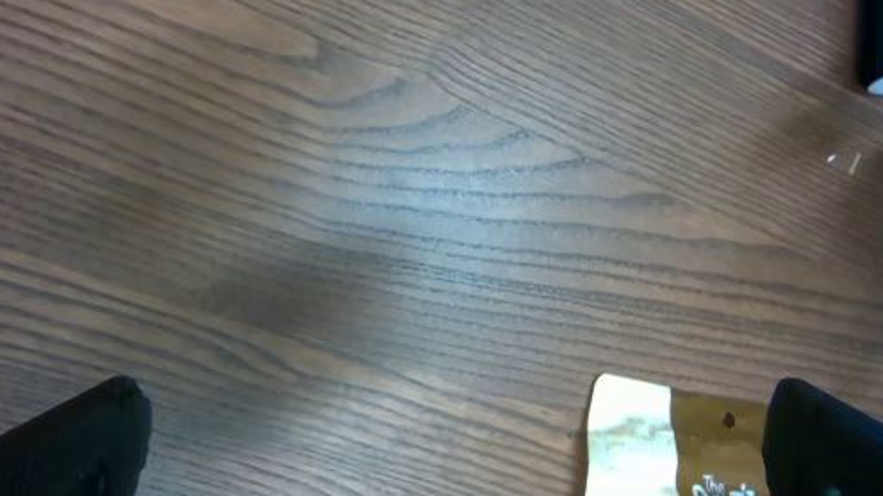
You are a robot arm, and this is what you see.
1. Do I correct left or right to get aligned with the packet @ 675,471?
Right
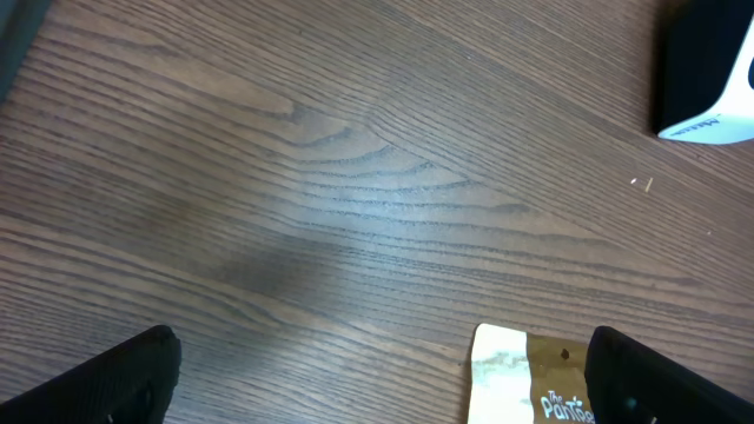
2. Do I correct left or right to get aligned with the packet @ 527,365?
Right
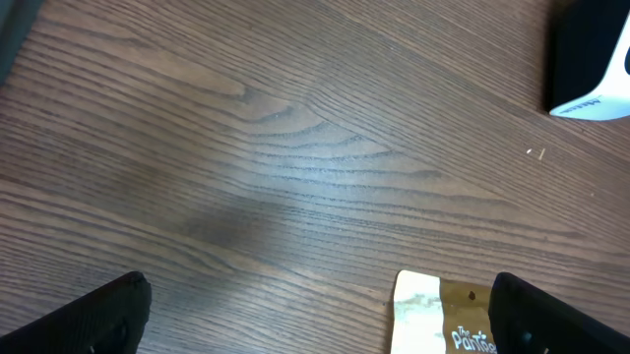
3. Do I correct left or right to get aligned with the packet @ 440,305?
Right
